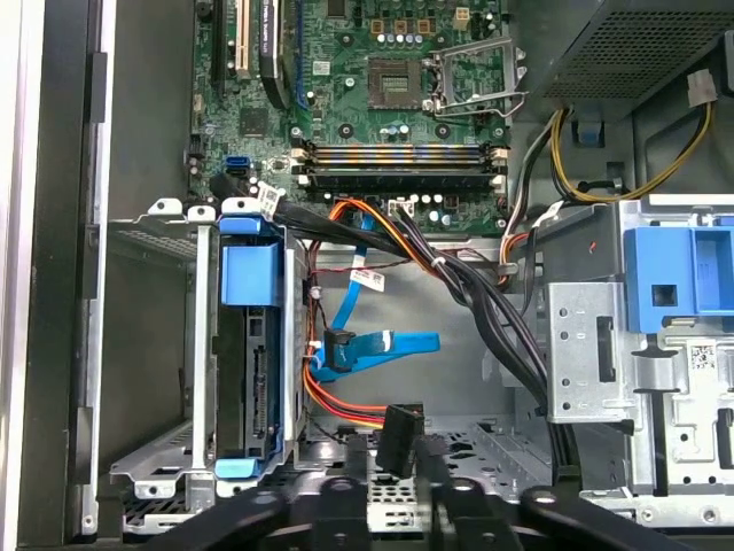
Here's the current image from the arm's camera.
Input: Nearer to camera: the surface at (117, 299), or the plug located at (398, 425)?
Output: The plug located at (398, 425)
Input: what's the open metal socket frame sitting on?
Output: the green circuit board
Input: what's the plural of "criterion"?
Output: The plural of "criterion" is "criteria".
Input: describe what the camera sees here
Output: The inside of an open desktop computer case, with a green motherboard at the top, bundles of cables in the middle, metal drive bays with blue plastic parts on the sides, and a dark gripper at the bottom edge.
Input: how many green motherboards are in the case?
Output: There is one green motherboard.
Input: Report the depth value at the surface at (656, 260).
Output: About 19.2 cm
